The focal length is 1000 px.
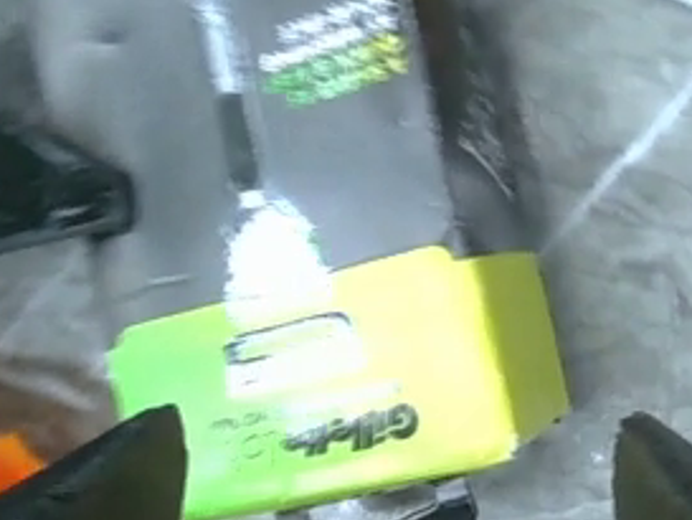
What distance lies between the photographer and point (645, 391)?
0.849 feet

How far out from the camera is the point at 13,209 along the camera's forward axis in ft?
0.784

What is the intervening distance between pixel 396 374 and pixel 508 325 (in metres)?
0.028

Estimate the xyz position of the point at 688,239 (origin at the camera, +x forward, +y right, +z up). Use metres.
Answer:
(0.255, 0.090, 0.005)

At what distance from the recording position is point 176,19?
0.242m

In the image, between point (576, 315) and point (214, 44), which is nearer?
point (214, 44)

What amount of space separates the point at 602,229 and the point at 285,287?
0.089 meters

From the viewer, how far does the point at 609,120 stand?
10.31 inches

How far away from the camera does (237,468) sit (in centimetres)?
23.7

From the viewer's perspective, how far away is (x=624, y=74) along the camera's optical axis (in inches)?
10.26

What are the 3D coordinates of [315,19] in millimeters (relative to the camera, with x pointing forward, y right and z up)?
(230, -7, 54)

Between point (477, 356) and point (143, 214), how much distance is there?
0.292ft

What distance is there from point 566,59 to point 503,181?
0.046 m

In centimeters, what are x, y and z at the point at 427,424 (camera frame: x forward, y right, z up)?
(21.8, 1.8, -3.6)

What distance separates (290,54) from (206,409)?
0.085m

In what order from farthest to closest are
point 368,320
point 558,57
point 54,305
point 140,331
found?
point 54,305 → point 558,57 → point 140,331 → point 368,320

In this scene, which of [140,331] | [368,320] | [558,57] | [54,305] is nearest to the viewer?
[368,320]

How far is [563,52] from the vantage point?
0.266 meters

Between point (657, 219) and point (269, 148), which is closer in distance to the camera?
point (269, 148)

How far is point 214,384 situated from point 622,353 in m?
0.107

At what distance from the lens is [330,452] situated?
22.8 cm

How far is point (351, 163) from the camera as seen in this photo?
227 mm

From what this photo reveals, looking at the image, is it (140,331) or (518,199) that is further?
(518,199)
